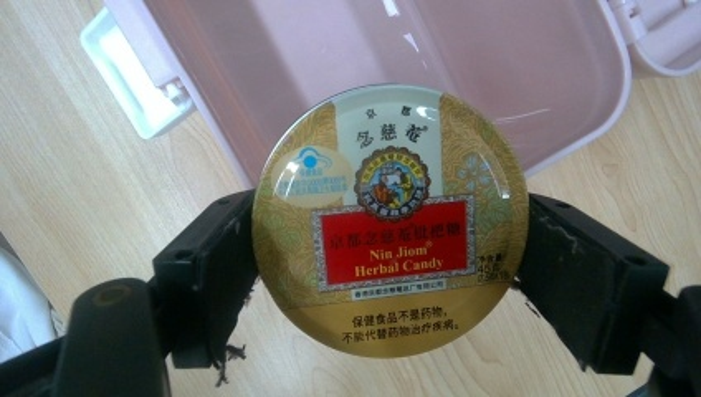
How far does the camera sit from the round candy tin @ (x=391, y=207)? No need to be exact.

It's 3in away.

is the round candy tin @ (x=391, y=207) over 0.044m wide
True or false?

true

